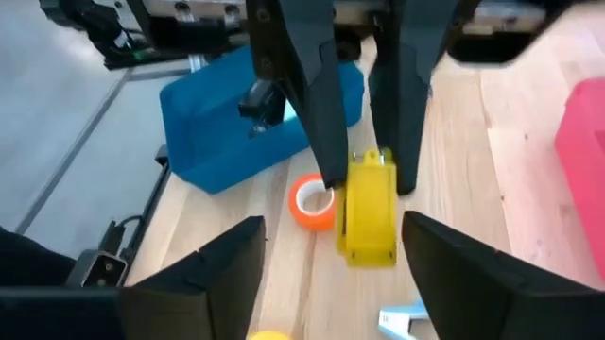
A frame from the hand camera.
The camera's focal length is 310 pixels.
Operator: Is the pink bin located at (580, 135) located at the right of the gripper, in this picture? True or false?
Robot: True.
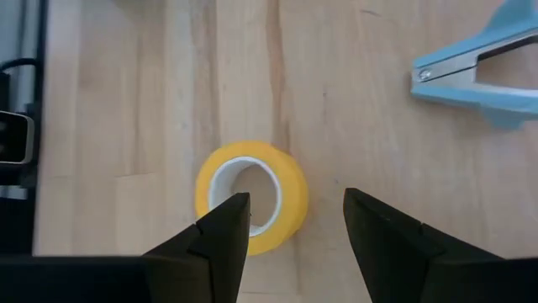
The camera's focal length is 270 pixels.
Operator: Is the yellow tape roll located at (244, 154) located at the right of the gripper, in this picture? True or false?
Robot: False.
